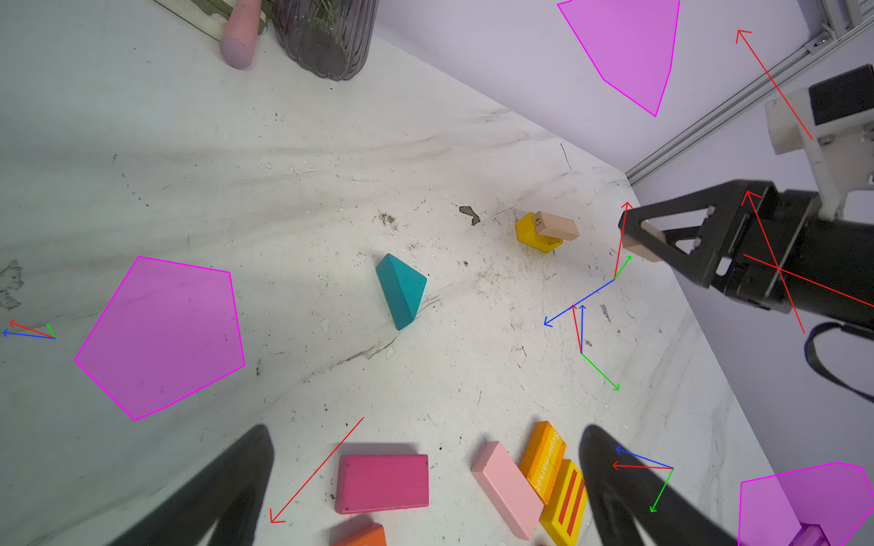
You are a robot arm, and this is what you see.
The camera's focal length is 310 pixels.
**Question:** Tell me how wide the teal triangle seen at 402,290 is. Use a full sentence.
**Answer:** The span of the teal triangle seen at 402,290 from edge to edge is 1.5 inches.

